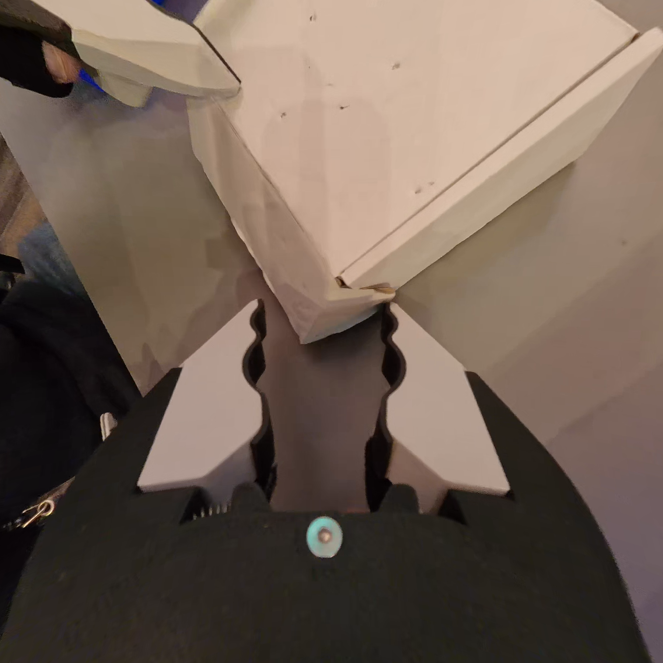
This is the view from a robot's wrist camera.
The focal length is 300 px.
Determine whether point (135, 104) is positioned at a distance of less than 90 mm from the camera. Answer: nope
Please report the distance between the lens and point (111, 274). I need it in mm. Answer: 237 mm
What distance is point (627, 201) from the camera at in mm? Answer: 122 mm
